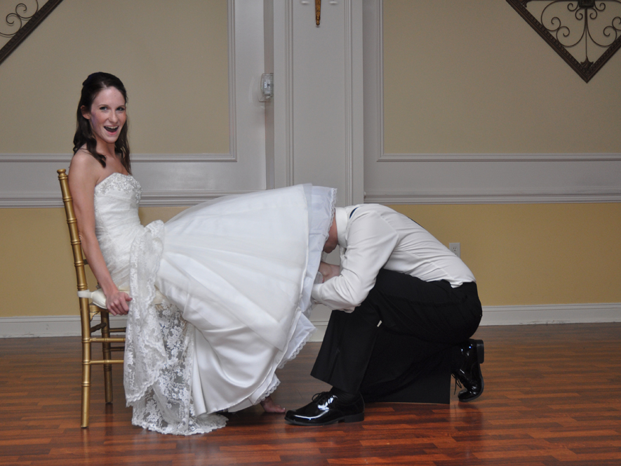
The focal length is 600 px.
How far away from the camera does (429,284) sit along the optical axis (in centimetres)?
201

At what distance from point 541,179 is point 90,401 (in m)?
2.91

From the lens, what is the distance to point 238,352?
183cm

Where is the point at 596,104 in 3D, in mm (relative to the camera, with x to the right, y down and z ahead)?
(1812, -816, 3822)

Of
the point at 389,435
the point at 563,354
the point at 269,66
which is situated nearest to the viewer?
the point at 389,435

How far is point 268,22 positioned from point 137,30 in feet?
2.52

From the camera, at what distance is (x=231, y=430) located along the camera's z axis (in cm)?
189

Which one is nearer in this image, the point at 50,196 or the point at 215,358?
the point at 215,358

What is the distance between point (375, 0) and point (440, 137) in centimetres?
91

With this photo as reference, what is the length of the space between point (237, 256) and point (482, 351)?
3.12 ft

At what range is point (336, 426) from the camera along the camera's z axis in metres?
1.93

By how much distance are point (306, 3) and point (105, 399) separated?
2.23m

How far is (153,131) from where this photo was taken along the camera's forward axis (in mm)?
3483

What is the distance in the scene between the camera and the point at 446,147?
12.1ft

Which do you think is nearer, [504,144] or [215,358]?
[215,358]

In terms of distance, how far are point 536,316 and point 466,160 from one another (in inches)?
41.7

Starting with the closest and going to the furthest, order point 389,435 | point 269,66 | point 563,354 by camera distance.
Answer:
point 389,435 < point 563,354 < point 269,66

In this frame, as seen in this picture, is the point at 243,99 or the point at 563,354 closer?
the point at 563,354

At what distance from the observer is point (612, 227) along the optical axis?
12.5 ft

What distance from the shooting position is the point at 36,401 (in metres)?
2.20

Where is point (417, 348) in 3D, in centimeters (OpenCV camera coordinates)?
(38, 40, 210)

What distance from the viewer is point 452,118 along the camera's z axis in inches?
145

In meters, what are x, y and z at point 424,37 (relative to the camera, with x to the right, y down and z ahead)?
(0.69, -1.19, 3.64)
